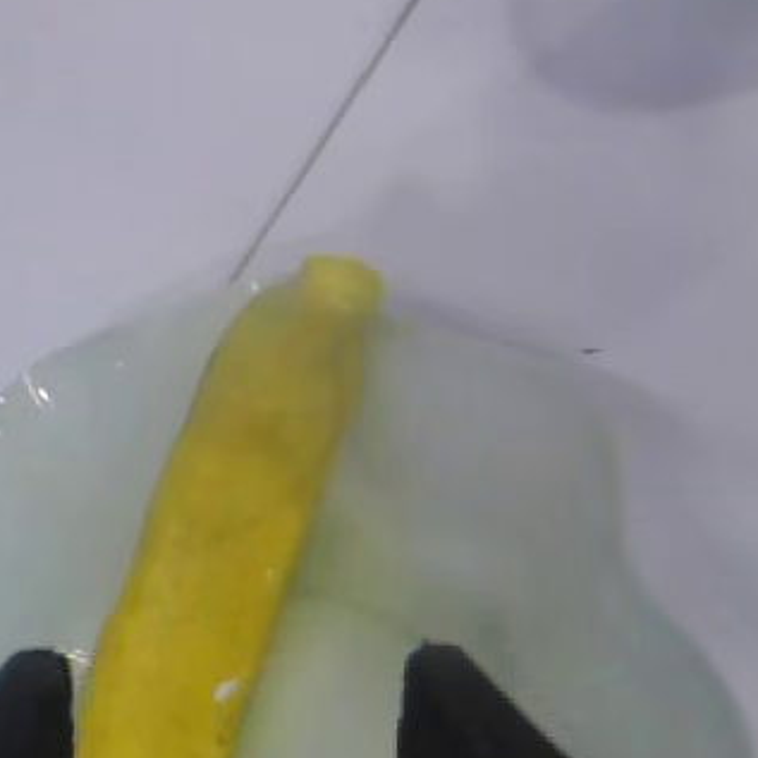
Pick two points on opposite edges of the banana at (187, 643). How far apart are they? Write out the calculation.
Actual span ≈ 3.7 cm
Endpoints: (111, 617), (263, 669)
Span in the image = √((263 - 111)² + (669 - 617)²) = 161 px
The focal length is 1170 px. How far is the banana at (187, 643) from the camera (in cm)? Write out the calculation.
Depth = focal length · actual span / span in the image = 1170 · 3.7 / 161 = 26.9 cm
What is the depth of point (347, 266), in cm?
31.0
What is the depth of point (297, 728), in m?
0.288
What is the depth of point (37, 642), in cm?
30.5
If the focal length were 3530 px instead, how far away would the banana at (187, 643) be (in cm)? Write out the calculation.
Depth = focal length · actual span / span in the image = 3530 · 3.7 / 161 = 81.1 cm
